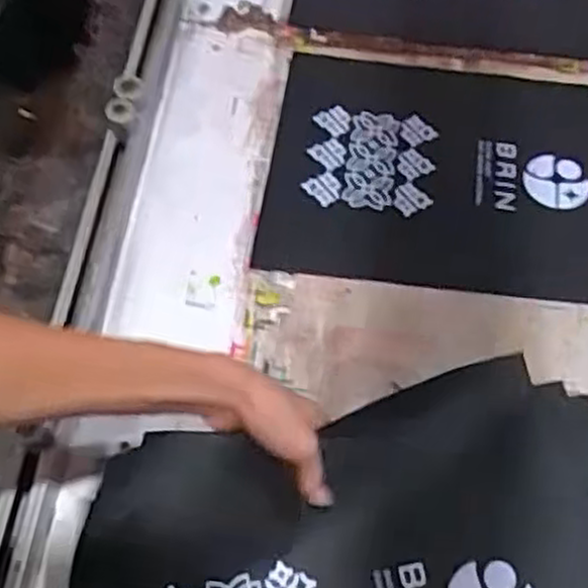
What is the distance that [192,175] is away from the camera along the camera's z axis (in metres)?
0.848

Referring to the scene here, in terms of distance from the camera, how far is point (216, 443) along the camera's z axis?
58.8 cm

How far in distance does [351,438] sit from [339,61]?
511mm

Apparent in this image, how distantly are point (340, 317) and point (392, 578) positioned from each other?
0.261m

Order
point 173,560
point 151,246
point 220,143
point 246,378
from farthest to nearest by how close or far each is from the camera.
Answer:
point 220,143
point 151,246
point 173,560
point 246,378

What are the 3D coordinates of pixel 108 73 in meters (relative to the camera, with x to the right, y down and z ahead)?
(-0.455, -0.544, 1.994)

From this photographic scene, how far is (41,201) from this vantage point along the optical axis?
1.777m

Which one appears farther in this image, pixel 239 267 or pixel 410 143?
pixel 410 143

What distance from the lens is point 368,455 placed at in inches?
24.61

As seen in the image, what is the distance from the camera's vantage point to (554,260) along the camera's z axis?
2.535 ft

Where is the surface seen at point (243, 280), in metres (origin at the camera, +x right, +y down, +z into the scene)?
(-0.049, -0.012, 0.775)

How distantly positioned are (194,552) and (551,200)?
53.3 cm

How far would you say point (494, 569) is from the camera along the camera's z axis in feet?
1.967

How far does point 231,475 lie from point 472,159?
1.540ft

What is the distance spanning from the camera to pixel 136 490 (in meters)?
0.596

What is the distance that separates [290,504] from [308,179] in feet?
1.252

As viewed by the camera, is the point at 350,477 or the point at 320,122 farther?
the point at 320,122

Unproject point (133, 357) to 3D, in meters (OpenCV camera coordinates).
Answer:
(-0.103, 0.042, 0.501)

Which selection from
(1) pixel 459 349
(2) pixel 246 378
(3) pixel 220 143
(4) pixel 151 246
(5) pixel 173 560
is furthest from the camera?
(3) pixel 220 143

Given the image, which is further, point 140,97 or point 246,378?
point 140,97

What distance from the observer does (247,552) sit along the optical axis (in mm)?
594

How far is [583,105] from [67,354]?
27.52 inches

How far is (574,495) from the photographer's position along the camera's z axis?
24.61 inches
